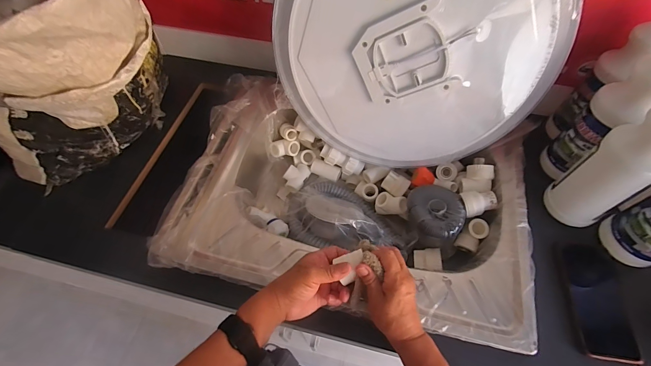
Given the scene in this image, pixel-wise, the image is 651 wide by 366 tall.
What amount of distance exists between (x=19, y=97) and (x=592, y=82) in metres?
0.84

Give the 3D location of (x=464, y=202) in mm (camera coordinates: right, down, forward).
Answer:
(247, 35, 562)

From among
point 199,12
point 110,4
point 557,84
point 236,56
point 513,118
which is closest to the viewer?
point 110,4

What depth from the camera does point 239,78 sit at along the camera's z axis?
2.239 feet

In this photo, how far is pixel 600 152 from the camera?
437 millimetres

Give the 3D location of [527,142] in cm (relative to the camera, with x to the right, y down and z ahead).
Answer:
(41.2, -8.2, 64.2)

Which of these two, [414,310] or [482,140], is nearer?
[414,310]

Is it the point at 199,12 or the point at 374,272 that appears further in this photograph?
the point at 199,12

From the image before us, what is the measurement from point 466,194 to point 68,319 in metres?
1.56

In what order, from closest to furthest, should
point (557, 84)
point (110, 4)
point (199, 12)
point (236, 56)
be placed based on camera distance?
point (110, 4), point (557, 84), point (199, 12), point (236, 56)

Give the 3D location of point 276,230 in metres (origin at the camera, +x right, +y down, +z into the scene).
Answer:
(-0.093, 0.090, 0.605)

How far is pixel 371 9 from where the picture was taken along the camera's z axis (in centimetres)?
46.1

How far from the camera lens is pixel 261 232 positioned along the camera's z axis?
0.53 m

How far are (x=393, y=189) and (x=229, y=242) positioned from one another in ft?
1.09

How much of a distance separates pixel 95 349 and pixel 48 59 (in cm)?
127.7

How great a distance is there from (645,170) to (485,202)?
7.99 inches

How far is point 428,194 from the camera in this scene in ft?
1.92

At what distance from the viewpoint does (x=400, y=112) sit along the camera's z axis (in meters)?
0.58

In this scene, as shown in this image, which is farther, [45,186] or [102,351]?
[102,351]

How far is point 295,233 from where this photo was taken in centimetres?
61.9

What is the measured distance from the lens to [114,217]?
55.7 cm

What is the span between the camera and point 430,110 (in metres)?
0.57

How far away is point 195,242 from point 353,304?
267mm
